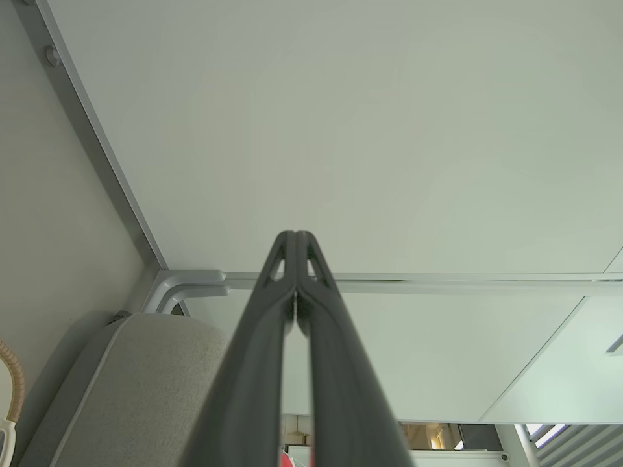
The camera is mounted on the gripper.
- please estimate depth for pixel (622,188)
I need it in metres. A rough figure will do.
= 0.71
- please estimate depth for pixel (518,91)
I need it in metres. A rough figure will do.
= 0.59
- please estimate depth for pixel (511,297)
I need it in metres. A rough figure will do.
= 0.91
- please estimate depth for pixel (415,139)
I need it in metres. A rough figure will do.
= 0.65
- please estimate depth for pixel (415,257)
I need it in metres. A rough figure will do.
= 0.85
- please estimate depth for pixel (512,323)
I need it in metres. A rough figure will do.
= 0.98
